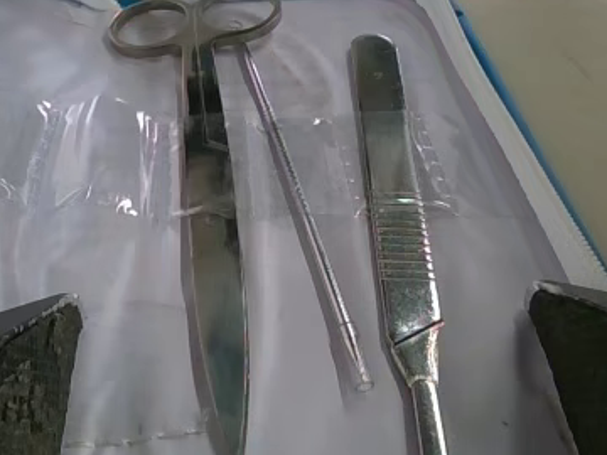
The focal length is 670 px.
| the scalpel located at <403, 331> camera depth (centimeters) | 9.8 |
| closer to camera (the surface at <236, 449> vs the surface at <501, 160>) | surface at <236, 449> |
| deeper of the surface at <314, 430> and the surface at <407, 63> | surface at <407, 63> |
| measured depth of the surface at <425, 4> (centimeters) | 17.0 |
| the scalpel located at <403, 331> to the surface at <236, 449> dist (centimeters) | 3.0 |
